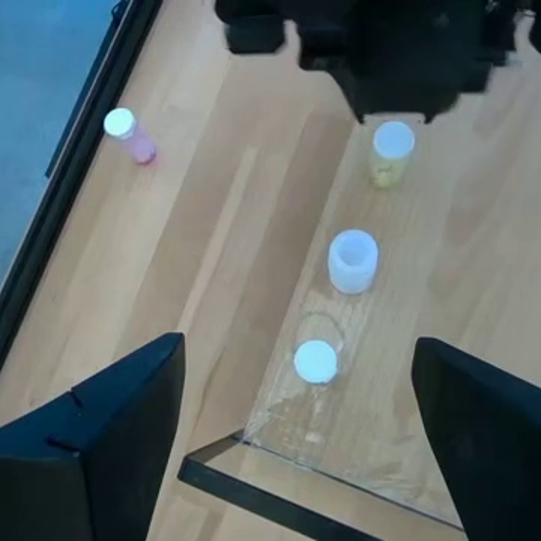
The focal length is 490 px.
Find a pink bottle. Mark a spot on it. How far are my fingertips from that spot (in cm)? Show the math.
Where the fingertips would meet: pixel (302, 359), depth ~ 11.0 cm
Pink bottle: pixel (120, 125), depth ~ 42.2 cm
Forward = object depth - fingertip depth = 42.2 - 11.0 = 31.2 cm
Right of the fingertips ~ -12.8 cm
Down from the fingertips ~ -14.9 cm
Total distance = sqrt(forward**2 + right**2 + down**2) = sqrt(31.2**2 + (-12.8)**2 + (-14.9)**2) = 36.9 cm
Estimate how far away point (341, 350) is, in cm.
36.6
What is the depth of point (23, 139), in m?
1.507
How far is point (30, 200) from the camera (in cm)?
145.1
